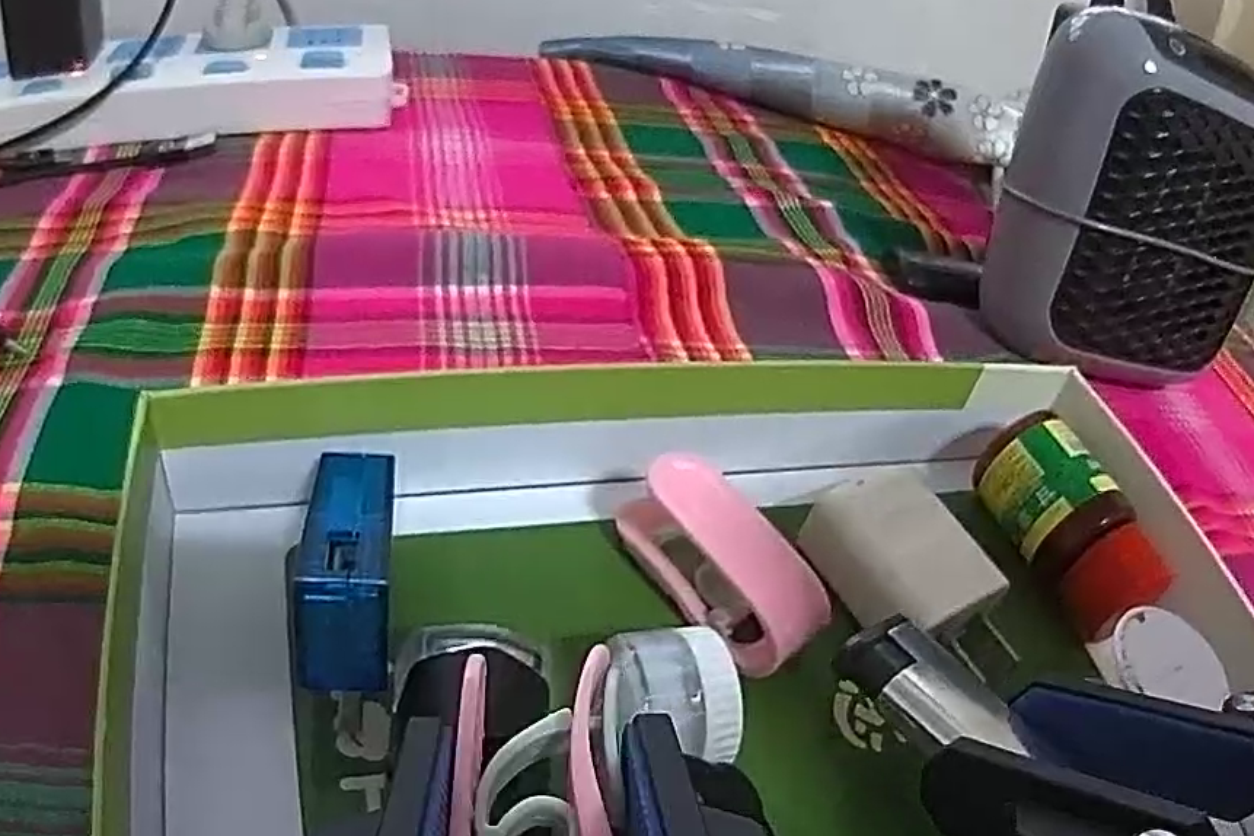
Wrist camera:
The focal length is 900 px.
Query: real length of the pink clip at <769, 610>?
Result: 43mm or so.
Query: Looking at the pink clip at <769, 610>, how wide is it?
Result: roughly 25mm
Query: Quick one: depth of the green-rimmed box at <220, 768>?
Result: I'd estimate 151mm.
Query: At what distance from the camera does the pink clip at <769, 610> appear?
Result: Looks like 165mm.
